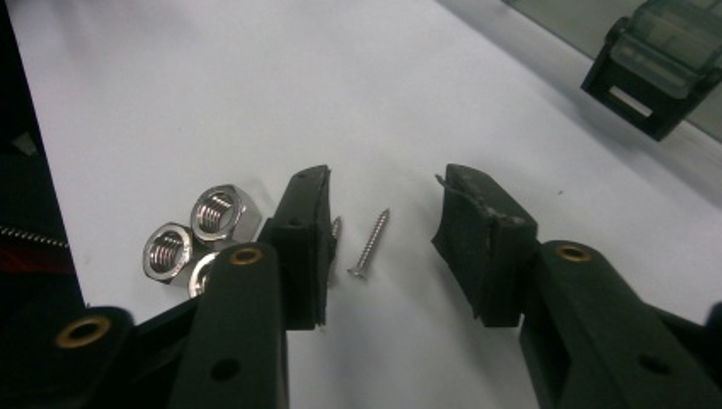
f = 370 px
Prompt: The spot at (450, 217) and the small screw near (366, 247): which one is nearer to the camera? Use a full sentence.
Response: Out of the spot at (450, 217) and the small screw near (366, 247), closest to the camera is the spot at (450, 217).

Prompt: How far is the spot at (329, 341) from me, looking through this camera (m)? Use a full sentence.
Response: Along the camera's viewing axis, the spot at (329, 341) is 0.113 meters out.

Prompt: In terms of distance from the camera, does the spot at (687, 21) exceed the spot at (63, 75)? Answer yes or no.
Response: no

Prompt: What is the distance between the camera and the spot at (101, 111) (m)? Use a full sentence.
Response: The estimated depth of the spot at (101, 111) from the camera is 0.185 meters.

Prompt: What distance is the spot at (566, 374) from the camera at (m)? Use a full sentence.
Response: The distance between the lens and the spot at (566, 374) is 0.064 meters.

